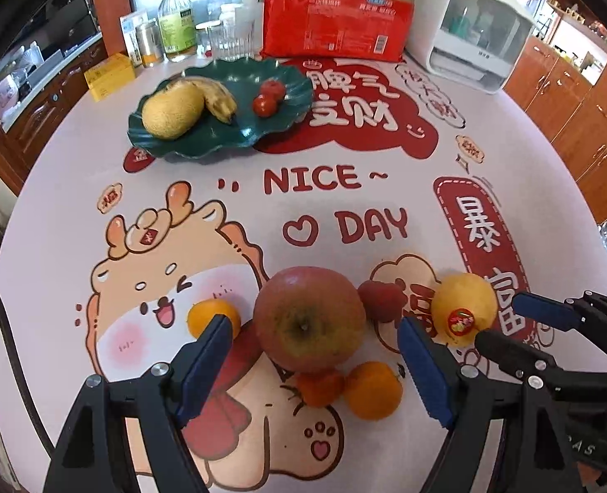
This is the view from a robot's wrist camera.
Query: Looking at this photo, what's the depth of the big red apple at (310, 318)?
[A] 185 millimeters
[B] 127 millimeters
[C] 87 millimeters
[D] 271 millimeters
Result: B
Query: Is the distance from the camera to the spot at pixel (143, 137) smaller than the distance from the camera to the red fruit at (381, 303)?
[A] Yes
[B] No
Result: B
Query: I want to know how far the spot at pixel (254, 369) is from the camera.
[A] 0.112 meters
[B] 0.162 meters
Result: B
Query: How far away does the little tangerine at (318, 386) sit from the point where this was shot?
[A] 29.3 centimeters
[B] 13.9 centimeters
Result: B
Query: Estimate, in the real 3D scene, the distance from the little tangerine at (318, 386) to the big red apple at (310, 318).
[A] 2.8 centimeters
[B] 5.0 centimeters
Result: B
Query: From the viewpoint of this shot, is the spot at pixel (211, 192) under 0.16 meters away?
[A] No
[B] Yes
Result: A
